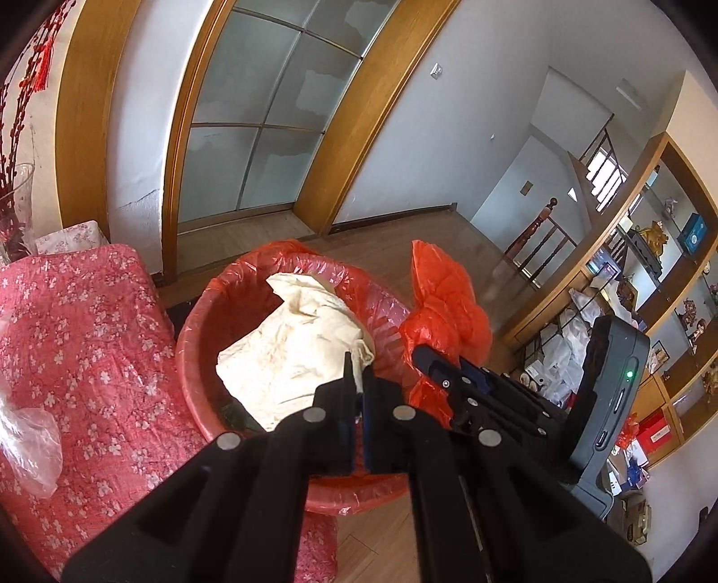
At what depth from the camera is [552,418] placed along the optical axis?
5.73 inches

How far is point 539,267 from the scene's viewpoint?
334.6 centimetres

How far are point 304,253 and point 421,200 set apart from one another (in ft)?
8.04

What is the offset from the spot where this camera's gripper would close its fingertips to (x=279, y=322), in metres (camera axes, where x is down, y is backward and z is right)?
(-0.018, -0.021, -0.043)

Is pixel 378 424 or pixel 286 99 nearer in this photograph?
pixel 378 424

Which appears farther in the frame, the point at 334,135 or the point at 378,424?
the point at 334,135

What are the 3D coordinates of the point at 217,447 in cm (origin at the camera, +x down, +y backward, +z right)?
(4.3, -6.0, -3.9)

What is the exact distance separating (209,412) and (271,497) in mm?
153

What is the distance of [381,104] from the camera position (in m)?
1.14

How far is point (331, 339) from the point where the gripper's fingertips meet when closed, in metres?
0.02

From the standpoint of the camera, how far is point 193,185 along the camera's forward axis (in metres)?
1.05

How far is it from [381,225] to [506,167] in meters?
3.69

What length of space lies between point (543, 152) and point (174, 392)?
5.56 meters

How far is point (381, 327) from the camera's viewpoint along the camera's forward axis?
37.3 cm

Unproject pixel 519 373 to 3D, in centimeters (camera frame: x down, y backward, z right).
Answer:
(50.8, -148.1, 103.5)

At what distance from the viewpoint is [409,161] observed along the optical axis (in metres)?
1.77

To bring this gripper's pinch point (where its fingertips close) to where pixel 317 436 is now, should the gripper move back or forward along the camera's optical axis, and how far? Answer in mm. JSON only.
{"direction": "back", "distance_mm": 59}

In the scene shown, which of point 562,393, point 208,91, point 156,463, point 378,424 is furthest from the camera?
point 562,393

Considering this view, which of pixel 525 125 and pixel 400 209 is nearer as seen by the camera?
pixel 400 209

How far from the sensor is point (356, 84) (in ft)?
3.80

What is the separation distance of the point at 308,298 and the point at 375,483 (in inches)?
6.06

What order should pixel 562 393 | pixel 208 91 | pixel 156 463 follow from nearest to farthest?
pixel 156 463 → pixel 208 91 → pixel 562 393

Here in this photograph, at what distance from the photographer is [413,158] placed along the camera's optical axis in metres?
1.78

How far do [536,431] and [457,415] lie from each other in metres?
0.06

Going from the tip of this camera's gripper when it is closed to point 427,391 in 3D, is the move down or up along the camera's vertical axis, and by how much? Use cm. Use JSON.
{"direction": "down", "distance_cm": 3.6}

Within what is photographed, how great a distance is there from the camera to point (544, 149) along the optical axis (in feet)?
11.77

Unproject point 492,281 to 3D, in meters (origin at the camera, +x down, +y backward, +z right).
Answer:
(-0.117, -2.552, 1.363)
